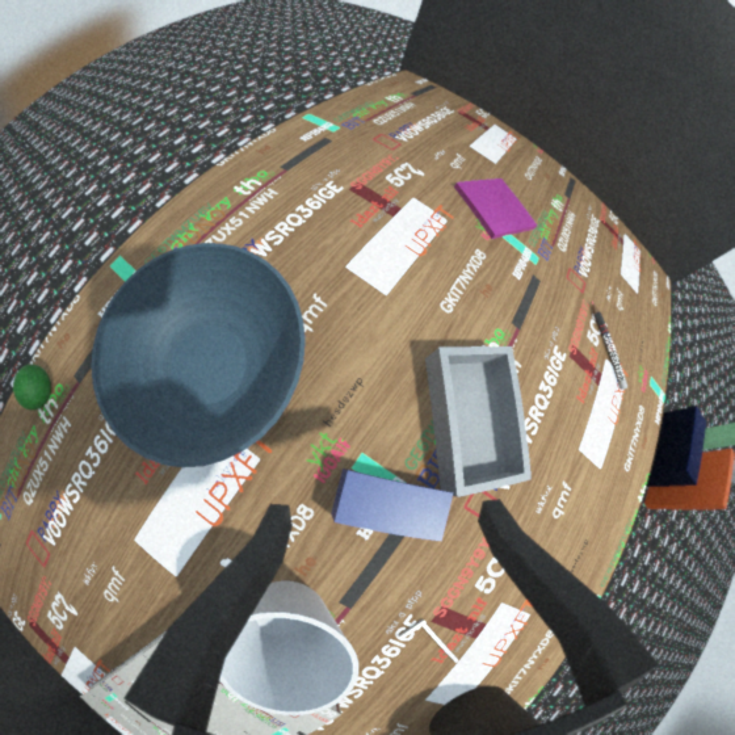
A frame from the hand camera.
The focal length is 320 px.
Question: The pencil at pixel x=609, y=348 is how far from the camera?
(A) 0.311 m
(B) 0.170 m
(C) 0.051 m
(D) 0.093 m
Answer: A

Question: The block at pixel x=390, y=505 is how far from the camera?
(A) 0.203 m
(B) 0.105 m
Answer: A

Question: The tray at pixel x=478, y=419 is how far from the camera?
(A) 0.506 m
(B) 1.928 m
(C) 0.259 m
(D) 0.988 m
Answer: C

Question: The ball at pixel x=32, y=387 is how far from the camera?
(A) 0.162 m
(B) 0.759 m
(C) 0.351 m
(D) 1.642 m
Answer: A

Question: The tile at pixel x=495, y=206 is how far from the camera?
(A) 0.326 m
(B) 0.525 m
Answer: A

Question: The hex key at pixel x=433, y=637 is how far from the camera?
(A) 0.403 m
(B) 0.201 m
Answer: B

